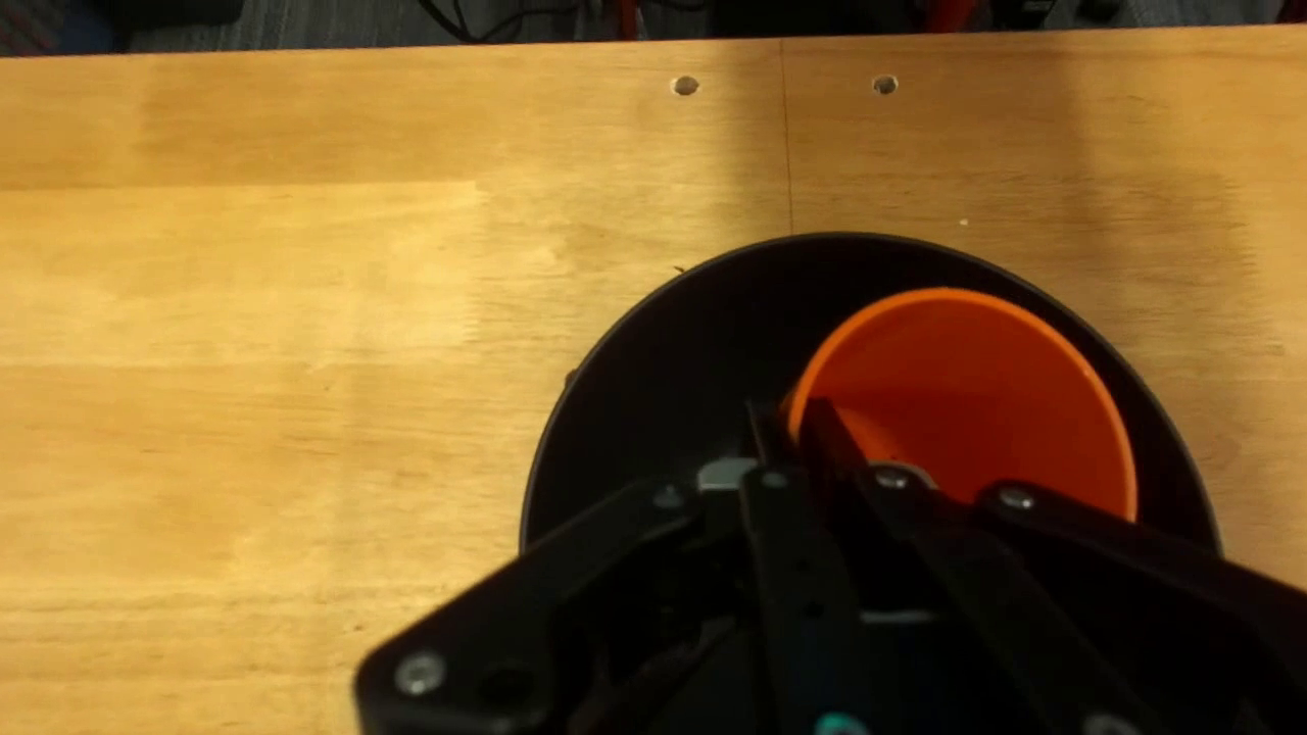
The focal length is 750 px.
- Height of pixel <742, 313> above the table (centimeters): 5
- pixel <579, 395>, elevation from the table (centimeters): 6
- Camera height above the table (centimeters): 26
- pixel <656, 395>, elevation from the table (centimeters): 5
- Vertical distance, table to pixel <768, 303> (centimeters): 5
